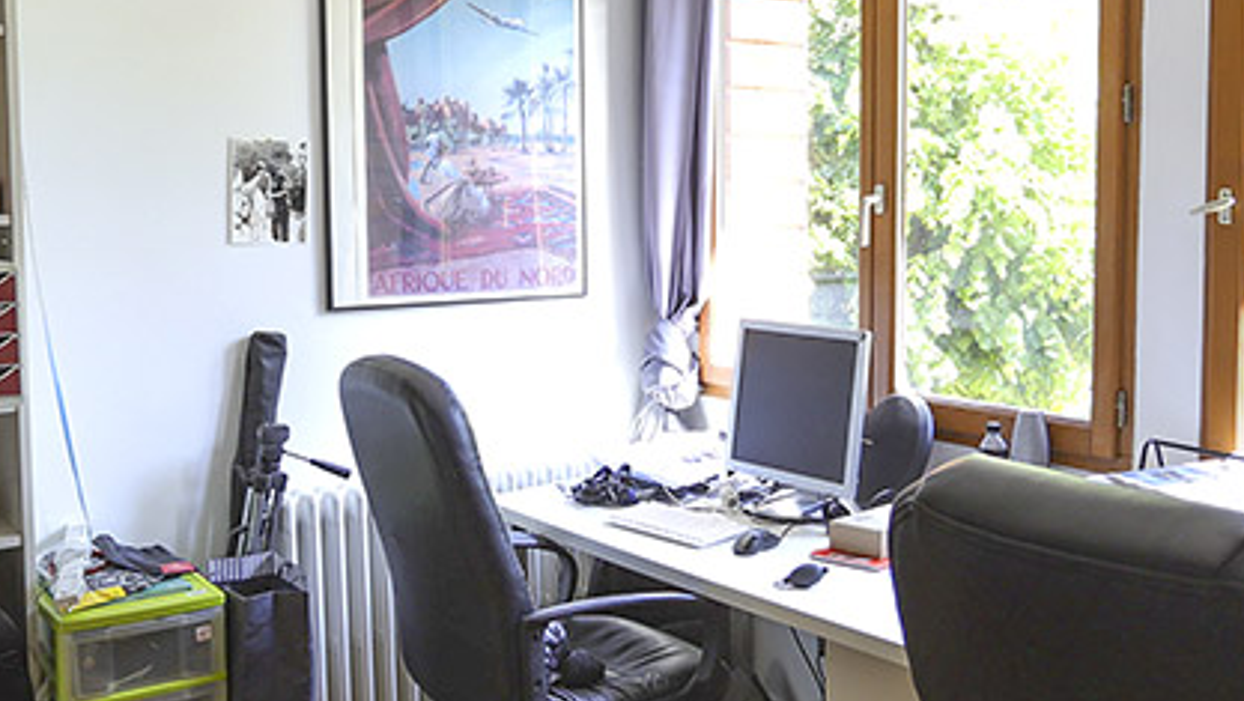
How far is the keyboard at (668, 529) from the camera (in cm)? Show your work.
Edge pixels: (606, 513), (744, 532)
Actual span ≈ 29.8 cm
Apparent span = √((744 - 606)² + (532 - 513)²) = 139 px
Focal length ≈ 1380 px
Depth = focal length × actual span / apparent span = 1380 × 29.8 / 139 = 295.9 cm
